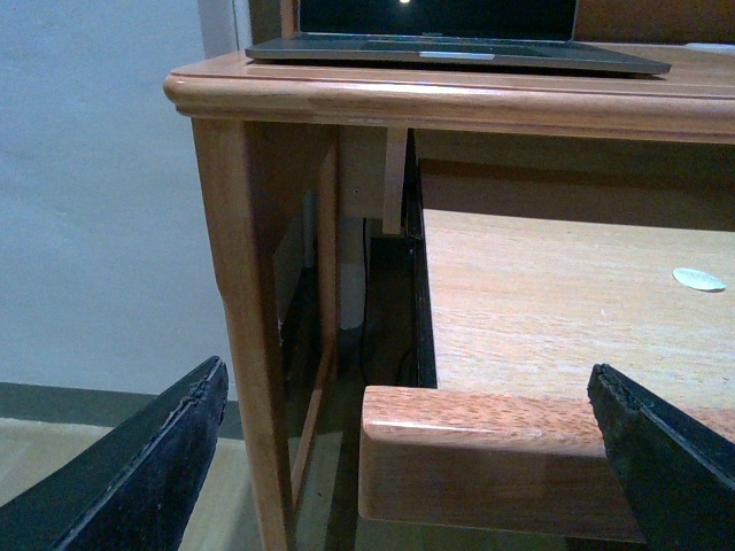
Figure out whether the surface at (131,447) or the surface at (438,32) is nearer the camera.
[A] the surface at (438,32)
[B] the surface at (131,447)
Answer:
B
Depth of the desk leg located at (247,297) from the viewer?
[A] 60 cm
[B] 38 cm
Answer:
B
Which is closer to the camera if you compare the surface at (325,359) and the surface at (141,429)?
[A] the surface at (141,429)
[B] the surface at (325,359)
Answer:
A
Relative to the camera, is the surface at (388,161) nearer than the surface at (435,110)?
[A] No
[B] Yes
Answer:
A
